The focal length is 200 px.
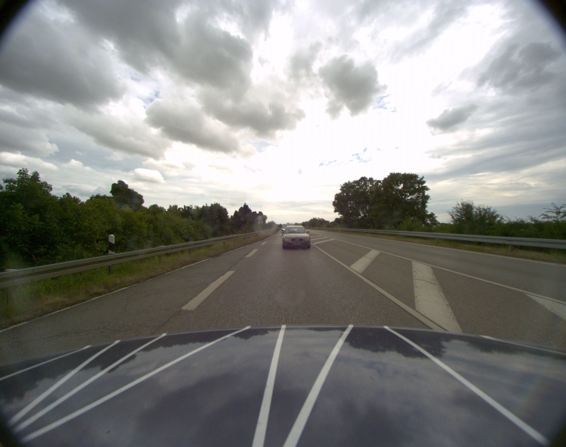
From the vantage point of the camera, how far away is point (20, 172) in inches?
465

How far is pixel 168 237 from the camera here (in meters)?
22.1

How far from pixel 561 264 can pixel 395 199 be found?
20621mm

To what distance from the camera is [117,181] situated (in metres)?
23.5

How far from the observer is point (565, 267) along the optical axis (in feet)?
21.2

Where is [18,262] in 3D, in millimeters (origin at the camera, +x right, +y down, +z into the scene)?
(-14157, 1933, 10570)

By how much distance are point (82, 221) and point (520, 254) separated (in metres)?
23.5

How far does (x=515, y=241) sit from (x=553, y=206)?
3.77m

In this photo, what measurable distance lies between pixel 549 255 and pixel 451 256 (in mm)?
3836

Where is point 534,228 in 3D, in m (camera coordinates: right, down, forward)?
(11.92, 0.14, 9.48)

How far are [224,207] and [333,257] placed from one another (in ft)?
165

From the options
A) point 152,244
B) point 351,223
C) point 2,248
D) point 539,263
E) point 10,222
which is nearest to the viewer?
point 539,263

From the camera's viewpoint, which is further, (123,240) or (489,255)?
(123,240)

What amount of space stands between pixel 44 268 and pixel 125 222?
5.74m

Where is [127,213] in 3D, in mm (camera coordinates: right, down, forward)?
(-13418, -1058, 16987)

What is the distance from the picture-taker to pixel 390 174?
96.2 ft

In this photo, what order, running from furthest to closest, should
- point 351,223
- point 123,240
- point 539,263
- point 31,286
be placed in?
point 351,223 → point 123,240 → point 539,263 → point 31,286

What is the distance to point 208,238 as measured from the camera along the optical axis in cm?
3276

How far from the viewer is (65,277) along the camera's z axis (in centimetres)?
466

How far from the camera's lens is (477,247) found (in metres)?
11.6

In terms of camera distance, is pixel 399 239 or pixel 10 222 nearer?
pixel 10 222

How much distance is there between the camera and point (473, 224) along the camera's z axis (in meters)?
12.0

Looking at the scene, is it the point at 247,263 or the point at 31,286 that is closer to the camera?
the point at 31,286
